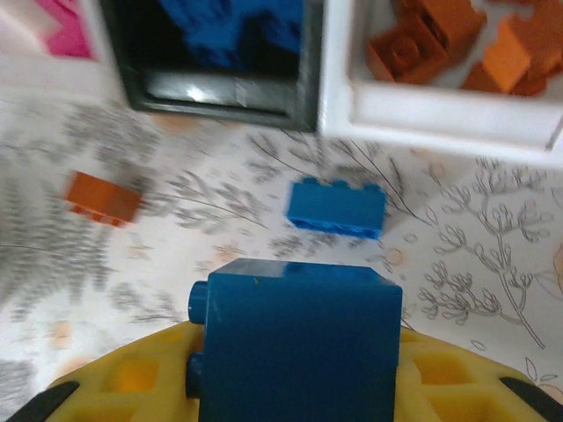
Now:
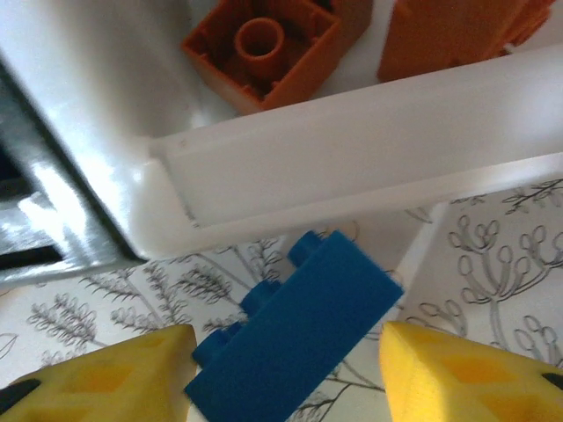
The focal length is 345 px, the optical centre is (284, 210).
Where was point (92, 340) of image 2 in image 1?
[276, 158]
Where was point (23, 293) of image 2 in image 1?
[242, 128]
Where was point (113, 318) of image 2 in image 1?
[290, 151]
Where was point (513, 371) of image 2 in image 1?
on the gripper
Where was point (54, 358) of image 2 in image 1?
[254, 161]
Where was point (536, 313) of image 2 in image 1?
[507, 204]
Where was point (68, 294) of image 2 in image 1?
[269, 133]
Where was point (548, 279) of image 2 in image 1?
[520, 191]
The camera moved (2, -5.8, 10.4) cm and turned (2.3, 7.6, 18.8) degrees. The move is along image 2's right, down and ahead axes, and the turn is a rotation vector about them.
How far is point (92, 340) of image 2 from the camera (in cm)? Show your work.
Match in image 1: (276, 158)
Lens distortion: small
With the camera's turn undone = (276, 158) rotated by (-2.3, -7.6, -18.8) degrees = (216, 184)
Disparity in y = 184 - 340 = -156 px
Pixels from centre = 184 - 210 = -26 px
Depth = (focal length × move down - pixels from centre × move ahead) / disparity = (345 × (-5.8) - (-26) × 10.4) / (-156) = (-2001 - (-270.4)) / (-156) = -1730.6 / (-156) = 11.1 cm
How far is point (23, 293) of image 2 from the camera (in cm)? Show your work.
Match in image 1: (242, 128)
Lens distortion: small
With the camera's turn undone = (242, 128) rotated by (-2.3, -7.6, -18.8) degrees = (173, 166)
Disparity in x = 173 - 23 = 150 px
Pixels from centre = 173 - 284 = -111 px
Depth = (focal length × move right - pixels from centre × move ahead) / disparity = (345 × 2 - (-111) × 10.4) / 150 = (690 - (-1154.4)) / 150 = 1844.4 / 150 = 12.3 cm
